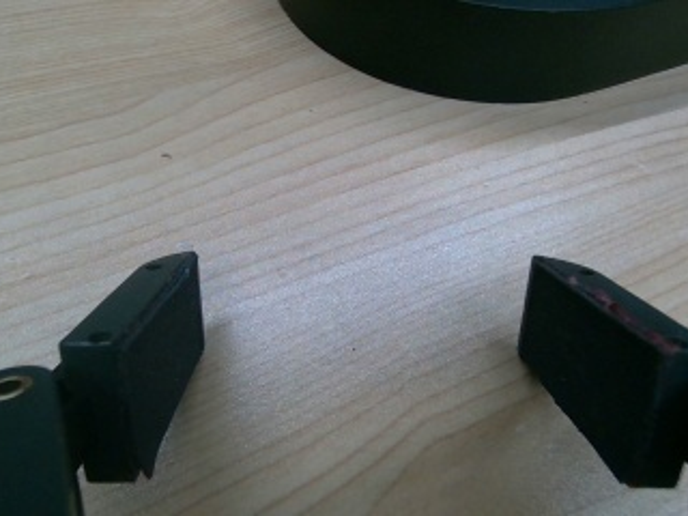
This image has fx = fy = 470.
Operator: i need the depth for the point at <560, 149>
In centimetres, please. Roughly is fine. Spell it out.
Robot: fourteen centimetres
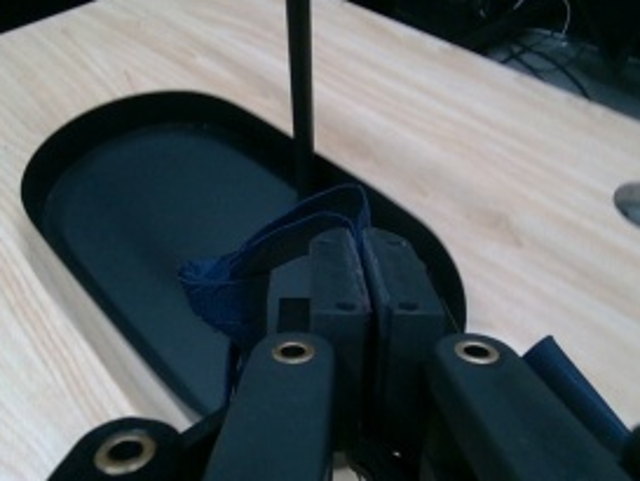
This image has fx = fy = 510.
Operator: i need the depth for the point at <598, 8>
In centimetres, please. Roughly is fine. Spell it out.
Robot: one hundred forty-eight centimetres
